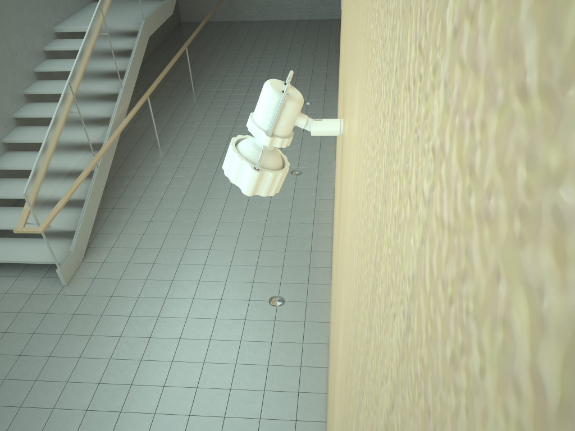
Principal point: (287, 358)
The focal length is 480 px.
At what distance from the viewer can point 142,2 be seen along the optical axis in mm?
7574

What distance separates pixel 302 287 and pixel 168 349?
169 cm

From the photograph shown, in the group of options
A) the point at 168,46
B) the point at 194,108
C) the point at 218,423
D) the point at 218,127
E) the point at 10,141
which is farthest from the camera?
the point at 168,46

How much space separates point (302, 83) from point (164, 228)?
229 inches

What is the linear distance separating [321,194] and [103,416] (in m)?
4.46

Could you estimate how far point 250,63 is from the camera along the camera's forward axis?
36.8 ft

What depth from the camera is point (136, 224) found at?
6570 millimetres

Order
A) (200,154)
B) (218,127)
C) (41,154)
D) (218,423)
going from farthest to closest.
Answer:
(218,127) → (200,154) → (41,154) → (218,423)

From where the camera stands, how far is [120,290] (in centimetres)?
558

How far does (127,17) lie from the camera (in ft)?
23.2

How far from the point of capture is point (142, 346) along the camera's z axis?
4947 millimetres

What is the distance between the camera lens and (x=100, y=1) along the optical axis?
6239mm

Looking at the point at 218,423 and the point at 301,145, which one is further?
the point at 301,145

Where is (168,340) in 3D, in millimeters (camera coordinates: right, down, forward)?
(-1248, -181, 4988)

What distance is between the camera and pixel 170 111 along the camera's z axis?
9327 mm

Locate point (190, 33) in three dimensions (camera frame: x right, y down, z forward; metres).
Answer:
(-2.70, -9.01, 13.23)

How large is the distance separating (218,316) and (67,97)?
3189 millimetres

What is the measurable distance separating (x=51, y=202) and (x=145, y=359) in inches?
86.1

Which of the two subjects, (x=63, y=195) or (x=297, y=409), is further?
(x=63, y=195)

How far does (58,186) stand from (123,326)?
1865mm

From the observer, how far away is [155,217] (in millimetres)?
6673

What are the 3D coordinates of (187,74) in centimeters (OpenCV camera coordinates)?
(-227, -646, 1084)

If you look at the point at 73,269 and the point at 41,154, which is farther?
the point at 73,269
